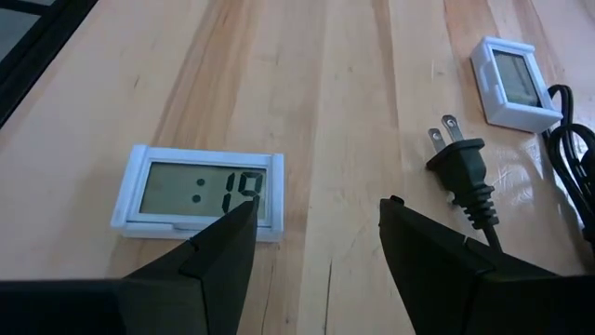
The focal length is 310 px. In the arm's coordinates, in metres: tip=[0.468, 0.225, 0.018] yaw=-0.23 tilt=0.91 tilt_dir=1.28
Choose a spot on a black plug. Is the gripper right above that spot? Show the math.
Black plug: pixel (462, 161)
Spot straight below the gripper: (316, 241)
Gap right in the picture ≈ 0.065 m
Gap up in the picture ≈ 0.033 m
Picture right, in the arm's axes = (cos(yaw), sin(yaw)) = (cos(-0.23), sin(-0.23)) = (0.974, -0.228)
Picture up, in the arm's axes = (-sin(yaw), cos(yaw)) = (0.228, 0.974)
Move = gap right × picture right + gap up × picture up = 0.065 × (0.974, -0.228) + 0.033 × (0.228, 0.974) = (0.071, 0.017) m
Target = tip + move = (0.468, 0.225) + (0.071, 0.017) = (0.539, 0.242) m
Length of the move = √(0.071² + 0.017²) = 0.073 m
Lined up (within 0.02 m)? 0.073 ≥ 0.02, so no
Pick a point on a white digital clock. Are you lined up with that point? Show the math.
White digital clock: pixel (200, 196)
Spot straight below the gripper: (316, 241)
Gap right in the picture ≈ -0.048 m
Gap up in the picture ≈ 0.011 m
Picture right, in the arm's axes = (cos(yaw), sin(yaw)) = (cos(-0.23), sin(-0.23)) = (0.974, -0.228)
Picture up, in the arm's axes = (-sin(yaw), cos(yaw)) = (0.228, 0.974)
Move = gap right × picture right + gap up × picture up = -0.048 × (0.974, -0.228) + 0.011 × (0.228, 0.974) = (-0.044, 0.022) m
Target = tip + move = (0.468, 0.225) + (-0.044, 0.022) = (0.424, 0.247) m
Length of the move = √((-0.044)² + 0.022²) = 0.049 m
Lined up (within 0.02 m)? 0.049 ≥ 0.02, so no
